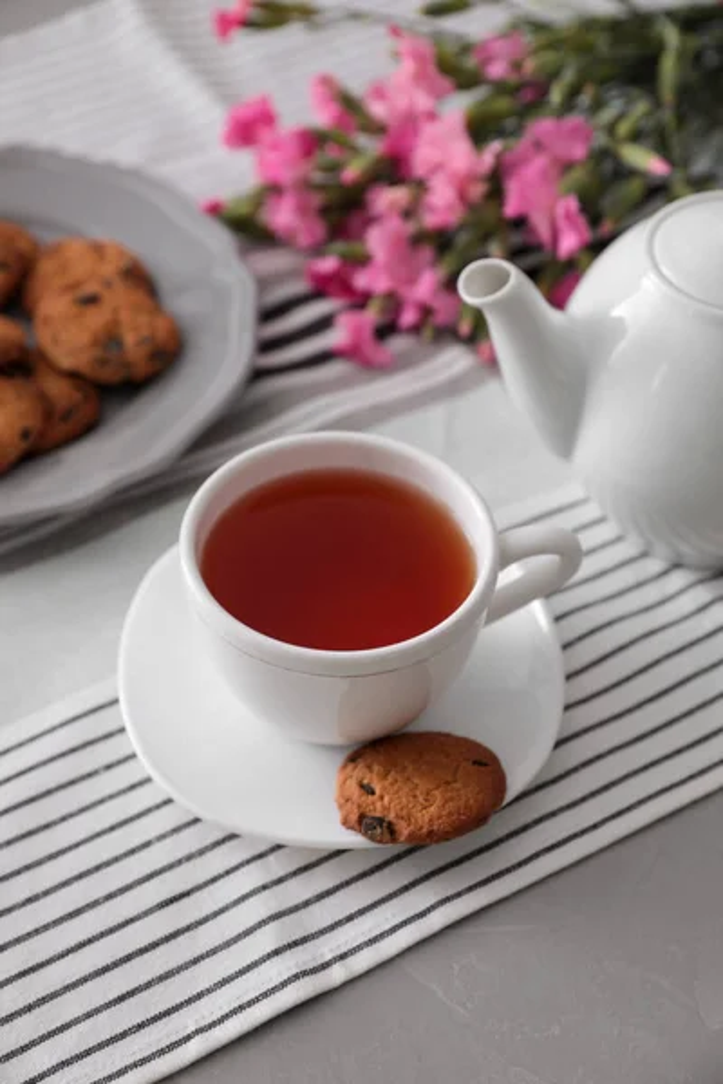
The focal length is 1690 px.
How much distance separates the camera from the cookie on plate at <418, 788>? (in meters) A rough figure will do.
0.52

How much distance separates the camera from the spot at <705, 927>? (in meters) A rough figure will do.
0.53

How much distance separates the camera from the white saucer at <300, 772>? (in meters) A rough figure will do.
0.54

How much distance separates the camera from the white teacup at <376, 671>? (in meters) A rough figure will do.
0.50

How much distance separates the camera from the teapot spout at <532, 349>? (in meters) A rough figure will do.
0.58

